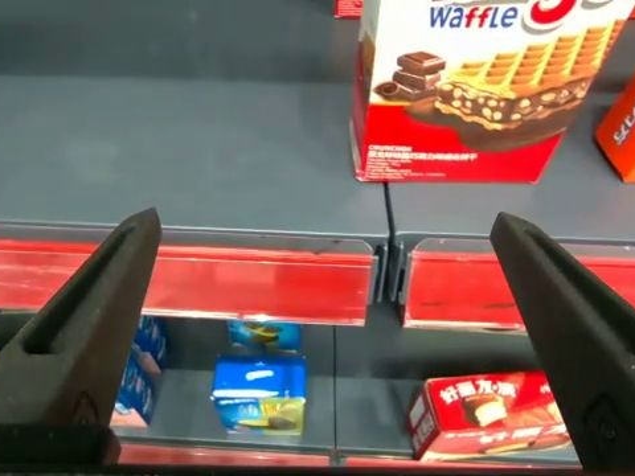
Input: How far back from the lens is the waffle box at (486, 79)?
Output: 7.1 in
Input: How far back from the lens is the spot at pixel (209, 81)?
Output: 11.3 in
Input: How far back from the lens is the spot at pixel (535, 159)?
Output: 8.5 in
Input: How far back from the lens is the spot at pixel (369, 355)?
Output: 23.1 in
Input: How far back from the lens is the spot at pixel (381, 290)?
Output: 8.3 in
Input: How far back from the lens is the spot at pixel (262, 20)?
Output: 13.6 in
